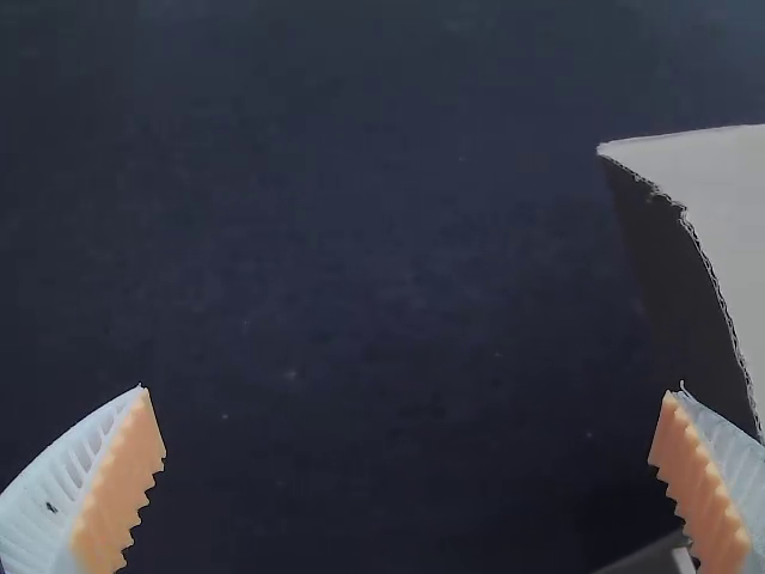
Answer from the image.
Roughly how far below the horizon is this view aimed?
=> 59°.
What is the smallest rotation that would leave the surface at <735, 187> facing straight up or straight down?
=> 23°.
